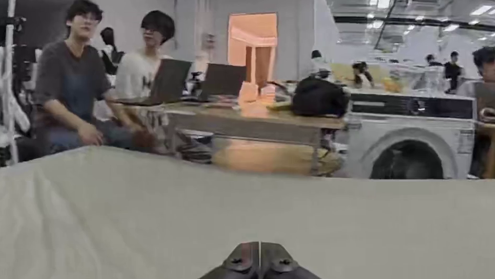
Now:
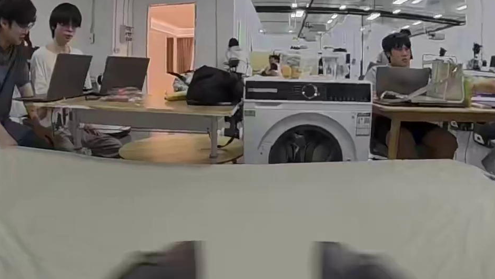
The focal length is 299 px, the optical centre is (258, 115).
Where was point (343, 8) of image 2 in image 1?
[420, 19]
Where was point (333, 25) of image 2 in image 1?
[410, 36]
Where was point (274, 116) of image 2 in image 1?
[380, 130]
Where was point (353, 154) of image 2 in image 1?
[454, 171]
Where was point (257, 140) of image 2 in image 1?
[361, 154]
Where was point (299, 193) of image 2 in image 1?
[420, 210]
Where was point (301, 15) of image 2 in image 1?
[379, 26]
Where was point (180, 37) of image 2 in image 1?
[259, 46]
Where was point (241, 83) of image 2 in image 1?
[346, 95]
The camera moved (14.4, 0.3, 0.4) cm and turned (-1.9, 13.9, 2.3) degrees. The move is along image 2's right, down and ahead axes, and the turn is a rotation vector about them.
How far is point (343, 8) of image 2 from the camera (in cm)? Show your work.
In image 1: (420, 19)
Lens distortion: too large to triangulate
Depth by eye ≈ 742.7 cm
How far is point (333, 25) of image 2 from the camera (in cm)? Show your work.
In image 1: (410, 36)
Lens distortion: too large to triangulate
Depth by eye ≈ 758.3 cm
